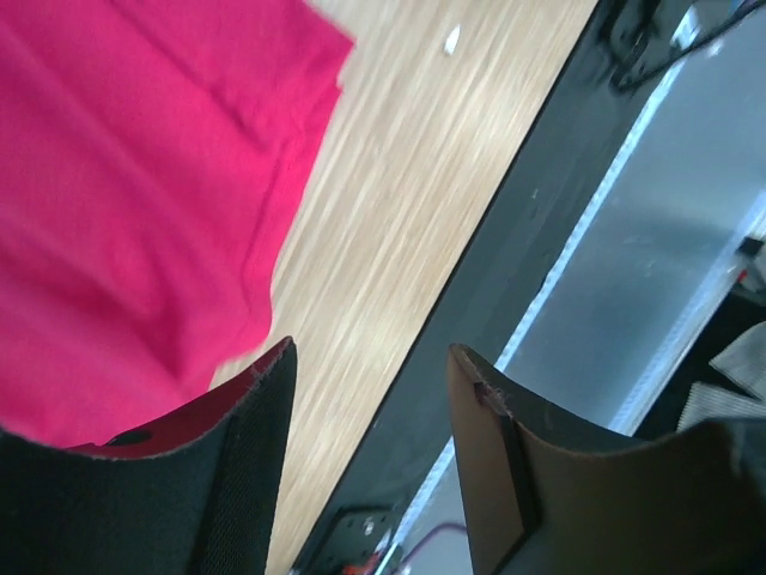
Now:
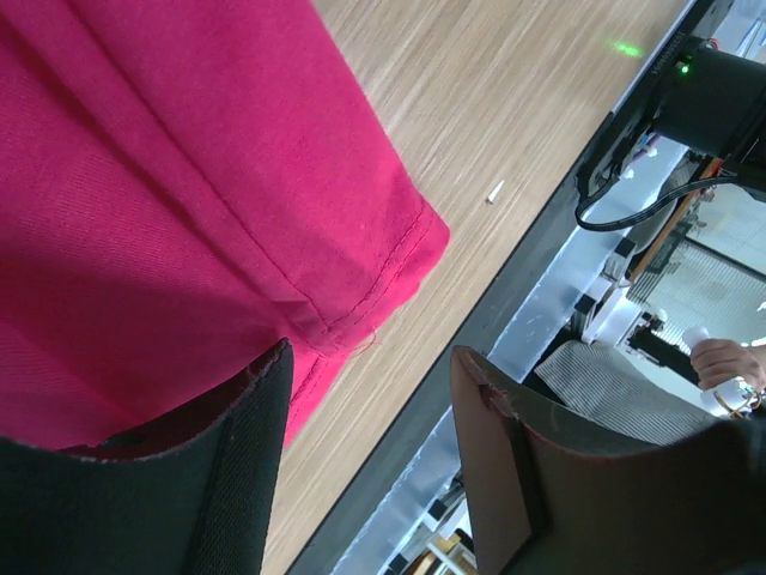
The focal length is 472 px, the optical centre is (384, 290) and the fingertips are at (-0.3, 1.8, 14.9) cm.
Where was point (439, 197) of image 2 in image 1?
[366, 33]
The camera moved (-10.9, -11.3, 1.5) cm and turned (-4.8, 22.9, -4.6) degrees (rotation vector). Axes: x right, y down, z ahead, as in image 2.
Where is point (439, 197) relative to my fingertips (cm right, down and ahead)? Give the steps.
In image 1: (366, 33)
Lens distortion: small
Corrected for the turn = (366, 33) rotated by (4.8, -22.9, 4.6) degrees = (183, -59)
Disparity in x = 183 − 439 = -256 px
Pixels from centre = 183 − 384 = -201 px
Depth = (focal length × move right − pixels from centre × move ahead) ÷ disparity = (472 × (-10.9) − (-201) × 1.5) ÷ (-256) = (-5144.8 − (-301.5)) ÷ (-256) = -4843.3 ÷ (-256) = 18.9 cm
Right of the camera = (x − centre x) × depth ÷ focal length = (439 − 384) × 18.9 ÷ 472 = 2.2 cm
Down from the camera = (y − centre y) × depth ÷ focal length = (197 − 290) × 18.9 ÷ 472 = -3.7 cm
Offset = (right, down, depth) − fingertips = (2.2, -3.7, 18.9) − (-0.3, 1.8, 14.9) = (2.5, -5.5, 4.0) cm
If I closed now, would that point be between the fingertips? no
